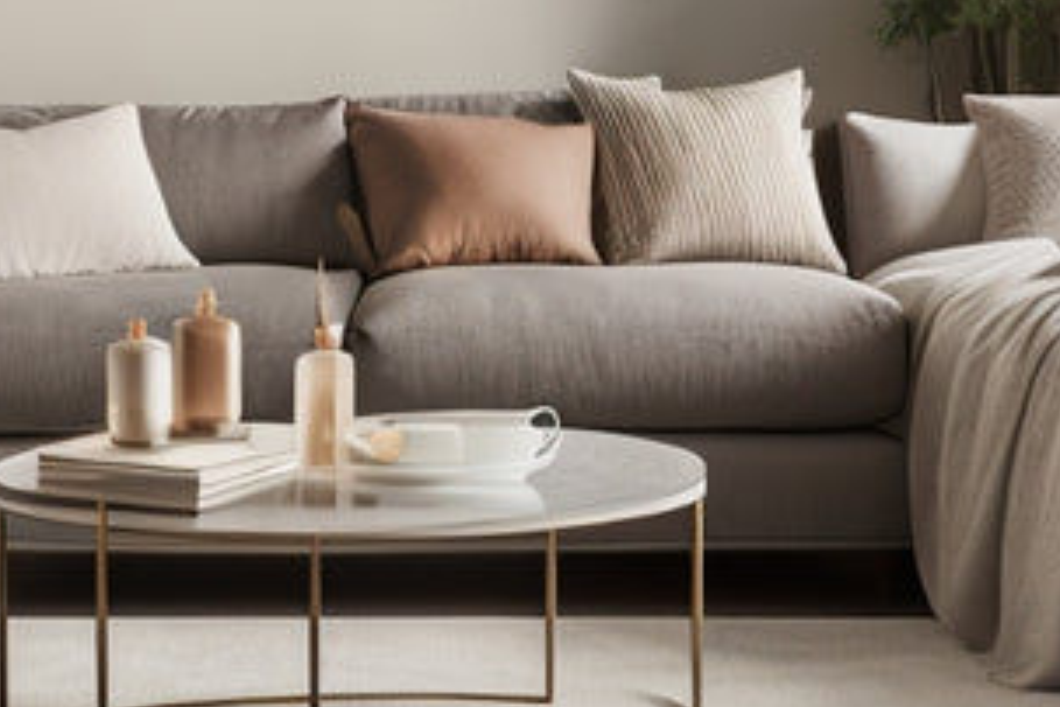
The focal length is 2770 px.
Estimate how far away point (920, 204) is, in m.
5.35
